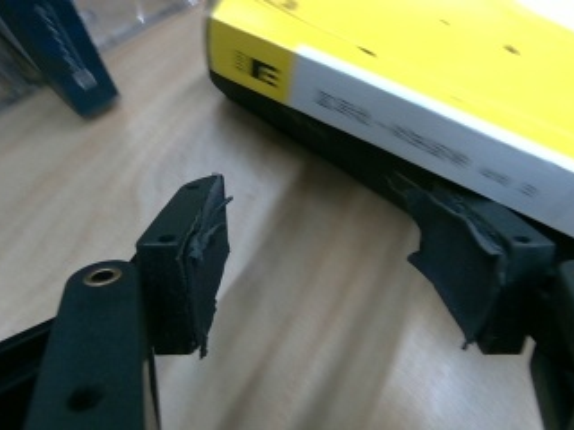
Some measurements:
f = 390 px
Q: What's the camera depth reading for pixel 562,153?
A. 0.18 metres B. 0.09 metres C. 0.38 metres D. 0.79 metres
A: B.
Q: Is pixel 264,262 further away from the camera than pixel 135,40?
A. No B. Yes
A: A.
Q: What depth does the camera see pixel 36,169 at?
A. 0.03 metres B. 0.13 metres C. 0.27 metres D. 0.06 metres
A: B.
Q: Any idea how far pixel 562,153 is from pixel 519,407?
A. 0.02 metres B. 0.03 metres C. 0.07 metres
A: C.
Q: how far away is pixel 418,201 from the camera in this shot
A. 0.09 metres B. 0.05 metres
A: A.
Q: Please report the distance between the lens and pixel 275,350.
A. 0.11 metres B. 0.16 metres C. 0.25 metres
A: A.
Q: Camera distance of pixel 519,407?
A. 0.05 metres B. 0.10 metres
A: B.
